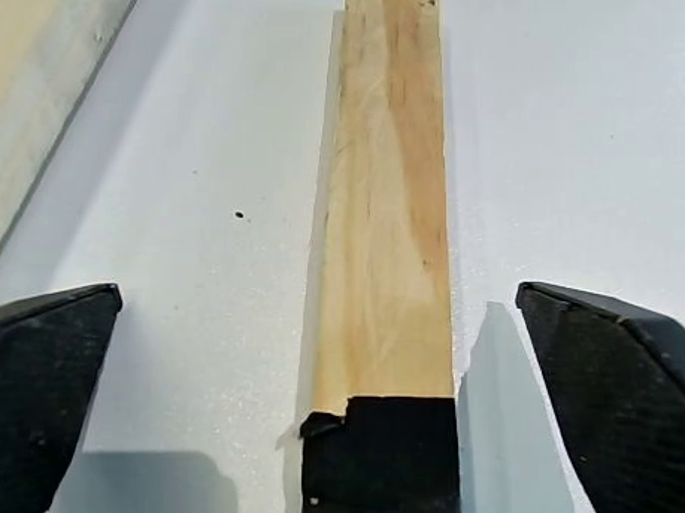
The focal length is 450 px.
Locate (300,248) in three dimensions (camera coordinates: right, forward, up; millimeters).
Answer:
(-11, 116, 2)

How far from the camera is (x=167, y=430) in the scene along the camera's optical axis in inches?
3.69

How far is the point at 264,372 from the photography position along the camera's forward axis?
0.333 ft

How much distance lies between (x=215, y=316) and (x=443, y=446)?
0.057 m

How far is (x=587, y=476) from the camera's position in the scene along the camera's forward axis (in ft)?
0.252

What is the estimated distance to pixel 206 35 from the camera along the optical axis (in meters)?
0.141

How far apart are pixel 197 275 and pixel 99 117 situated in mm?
56

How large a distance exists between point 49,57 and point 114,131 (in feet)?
0.079

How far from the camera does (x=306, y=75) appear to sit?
14.0cm

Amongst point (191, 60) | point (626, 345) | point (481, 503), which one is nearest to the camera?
point (626, 345)

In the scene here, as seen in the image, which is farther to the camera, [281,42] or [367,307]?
[281,42]

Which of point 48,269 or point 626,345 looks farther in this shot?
point 48,269

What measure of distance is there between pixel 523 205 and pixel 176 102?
10.2cm

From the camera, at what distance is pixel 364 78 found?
11.9cm

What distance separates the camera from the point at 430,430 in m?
0.081

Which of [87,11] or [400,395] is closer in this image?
[400,395]

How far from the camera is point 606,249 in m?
0.128

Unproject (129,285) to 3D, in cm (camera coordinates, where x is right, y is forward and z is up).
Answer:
(-5.1, 10.6, -0.7)

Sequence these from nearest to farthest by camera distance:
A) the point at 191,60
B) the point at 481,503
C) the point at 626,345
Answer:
the point at 626,345 → the point at 481,503 → the point at 191,60

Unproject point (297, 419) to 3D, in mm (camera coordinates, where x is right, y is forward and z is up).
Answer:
(-10, 98, -36)

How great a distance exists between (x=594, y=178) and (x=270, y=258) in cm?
9.6

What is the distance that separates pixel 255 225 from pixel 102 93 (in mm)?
61

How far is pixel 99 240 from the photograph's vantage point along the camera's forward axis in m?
0.109
